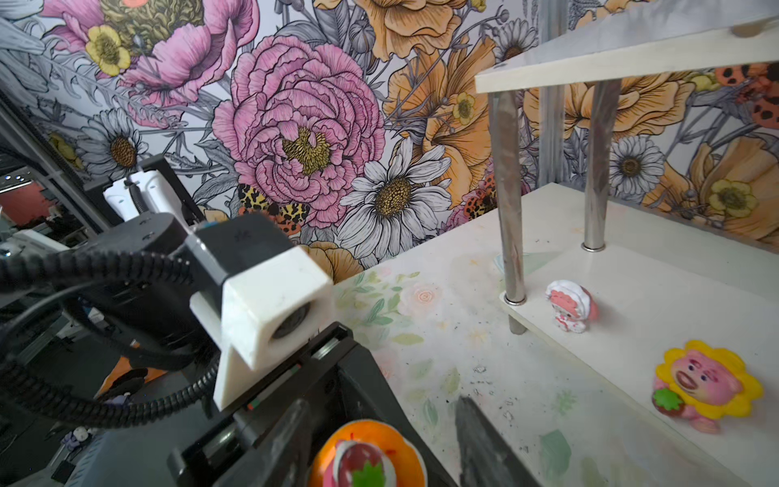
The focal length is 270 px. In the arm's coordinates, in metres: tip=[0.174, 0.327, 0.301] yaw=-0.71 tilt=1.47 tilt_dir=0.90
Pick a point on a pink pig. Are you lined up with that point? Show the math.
Pink pig: pixel (702, 376)
Where the gripper would land if it went straight down: (398, 449)
Offset right in the picture ≈ 0.220 m
Offset up in the picture ≈ 0.083 m
Picture right, in the arm's axes = (cos(yaw), sin(yaw)) = (cos(-0.71), sin(-0.71)) = (0.758, -0.652)
Picture up, in the arm's axes = (-sin(yaw), cos(yaw)) = (0.652, 0.758)
Move = offset right × picture right + offset up × picture up = 0.220 × (0.758, -0.652) + 0.083 × (0.652, 0.758) = (0.221, -0.081) m
New position = tip + move = (0.174, 0.327) + (0.221, -0.081) = (0.395, 0.246) m
Length of the move = √(0.221² + (-0.081)²) = 0.235 m
Lined up (within 0.02 m)? 0.235 ≥ 0.02, so no
